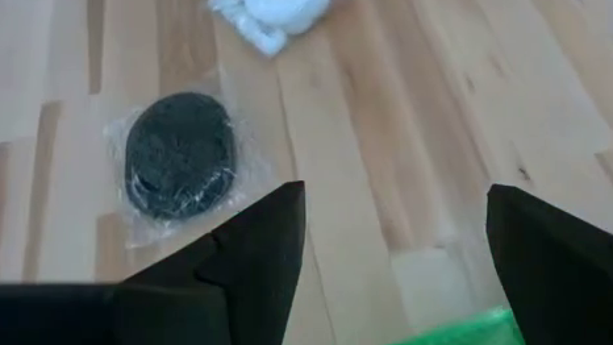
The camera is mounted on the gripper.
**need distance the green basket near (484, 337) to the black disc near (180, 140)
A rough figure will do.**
about 22 centimeters

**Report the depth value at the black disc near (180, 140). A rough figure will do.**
about 29 centimeters

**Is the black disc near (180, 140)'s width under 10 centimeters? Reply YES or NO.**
YES

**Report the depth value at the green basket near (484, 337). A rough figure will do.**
about 20 centimeters

